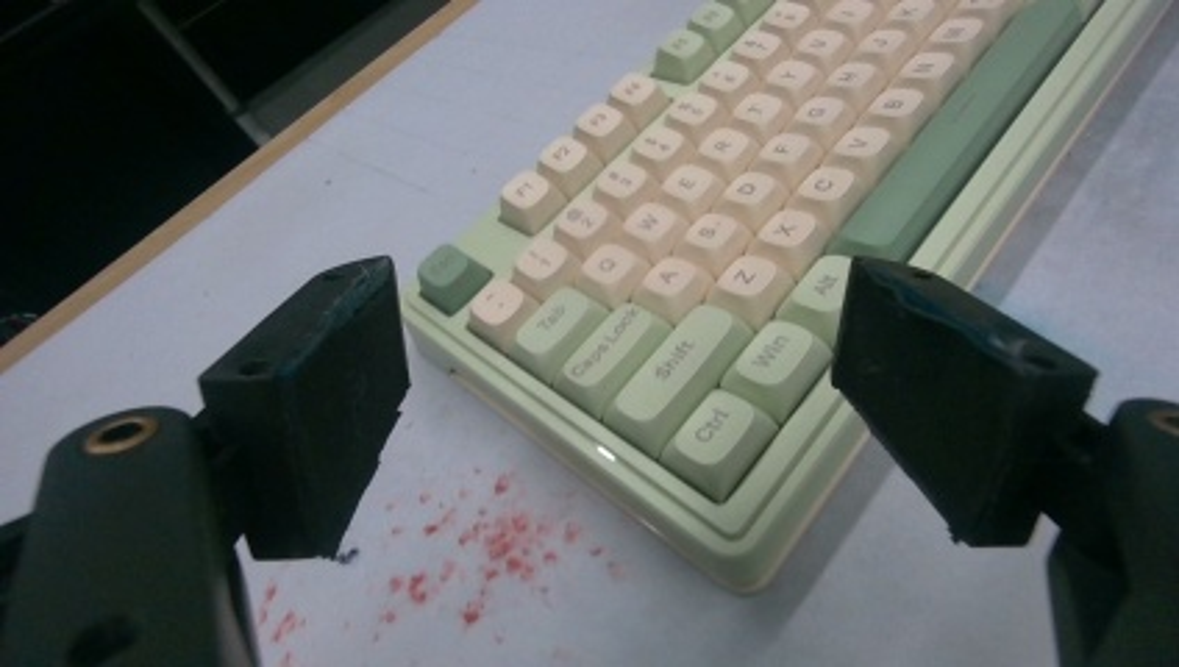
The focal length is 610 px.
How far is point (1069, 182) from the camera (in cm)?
17.5
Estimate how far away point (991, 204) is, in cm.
15.6
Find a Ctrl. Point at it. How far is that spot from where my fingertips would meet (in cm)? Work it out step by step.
Where the fingertips would meet: at (616, 308), depth ≈ 10.8 cm
Ctrl: at (718, 443), depth ≈ 13.2 cm
Forward = object depth - fingertip depth = 13.2 - 10.8 = 2.4 cm
Right of the fingertips ≈ 2.3 cm
Down from the fingertips ≈ 2.8 cm
Distance = sqrt(forward^2 + right^2 + down^2) = sqrt(2.4^2 + 2.3^2 + 2.8^2) = 4.3 cm
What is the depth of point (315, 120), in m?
0.460
